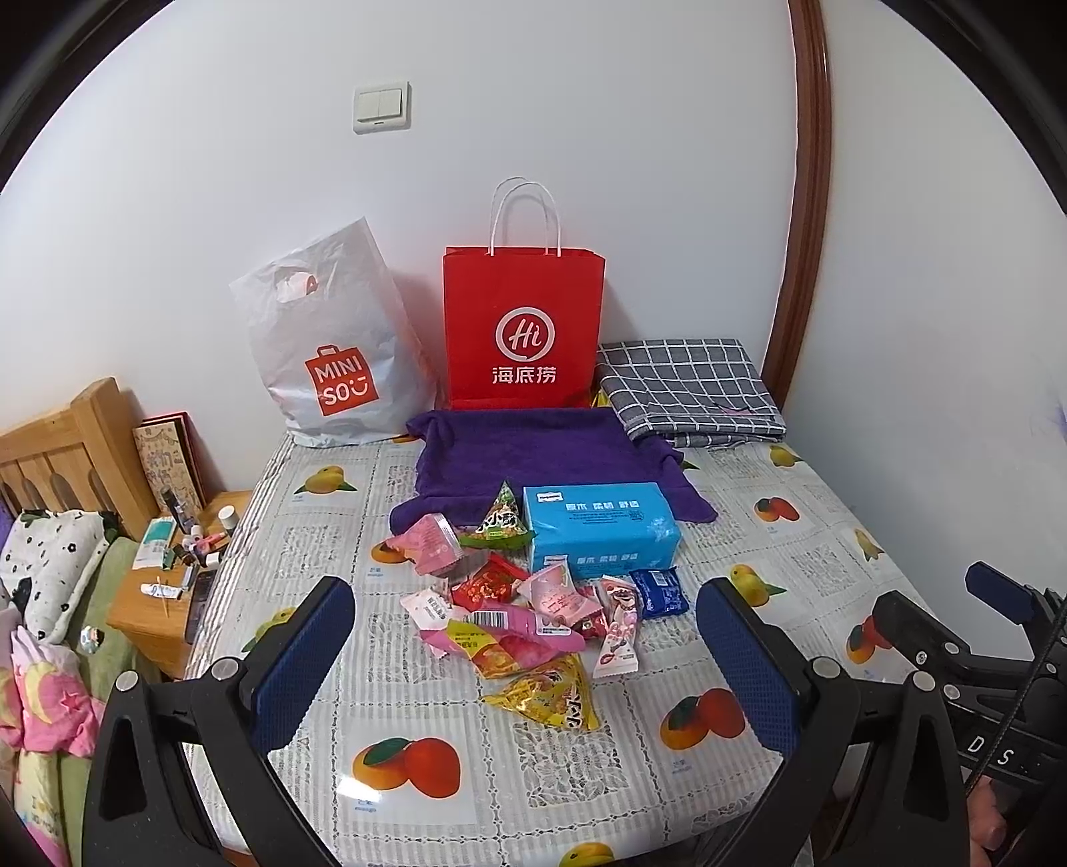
Can the hand, opened 60 millimeters, get around the blue tissue pack seen at (605, 528)?

no

Depth estimate for the blue tissue pack seen at (605, 528), please. In mm, please.

393 millimeters

Which sits closer to the camera, the white Miniso bag seen at (339, 356) or the yellow snack bag seen at (553, 693), in this frame?

the yellow snack bag

